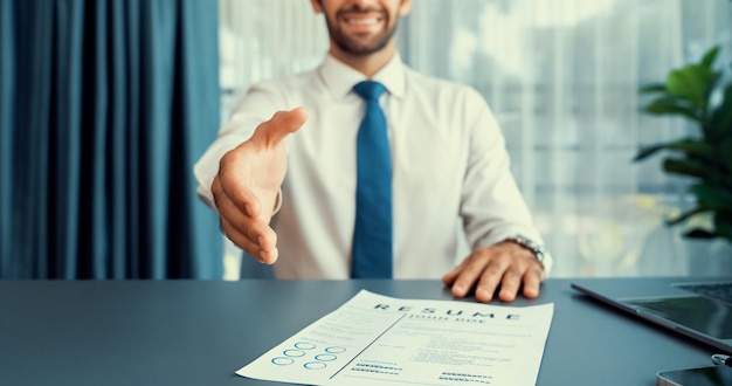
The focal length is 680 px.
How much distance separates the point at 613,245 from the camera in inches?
102

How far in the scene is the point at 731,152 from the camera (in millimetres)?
2234

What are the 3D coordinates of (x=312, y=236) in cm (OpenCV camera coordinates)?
(-12, 10, 150)

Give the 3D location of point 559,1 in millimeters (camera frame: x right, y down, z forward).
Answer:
(716, -708, 2529)

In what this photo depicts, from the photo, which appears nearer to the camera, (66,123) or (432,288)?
(432,288)

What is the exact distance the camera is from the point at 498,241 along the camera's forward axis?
3.84ft

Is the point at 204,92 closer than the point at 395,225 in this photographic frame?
No

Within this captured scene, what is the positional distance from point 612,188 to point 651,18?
642mm

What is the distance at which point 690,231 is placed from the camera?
2330 millimetres

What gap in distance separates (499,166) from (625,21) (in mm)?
1281

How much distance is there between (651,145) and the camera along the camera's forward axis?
2518 mm

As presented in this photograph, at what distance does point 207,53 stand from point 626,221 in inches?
66.4

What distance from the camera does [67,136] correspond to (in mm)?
2402

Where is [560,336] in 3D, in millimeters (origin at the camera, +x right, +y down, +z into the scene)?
(183, 134, 642)

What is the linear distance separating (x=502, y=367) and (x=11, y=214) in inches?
94.6

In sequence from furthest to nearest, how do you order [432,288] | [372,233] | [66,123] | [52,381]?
[66,123] > [372,233] > [432,288] > [52,381]

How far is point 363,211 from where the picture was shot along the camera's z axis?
1.41 metres

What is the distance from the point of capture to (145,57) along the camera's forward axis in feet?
7.99

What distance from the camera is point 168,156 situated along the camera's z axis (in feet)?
8.18

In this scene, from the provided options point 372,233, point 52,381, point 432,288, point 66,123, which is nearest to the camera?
point 52,381

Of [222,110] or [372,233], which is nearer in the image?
[372,233]

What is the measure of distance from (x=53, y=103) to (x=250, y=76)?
2.37 feet

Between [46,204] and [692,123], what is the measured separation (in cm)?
238
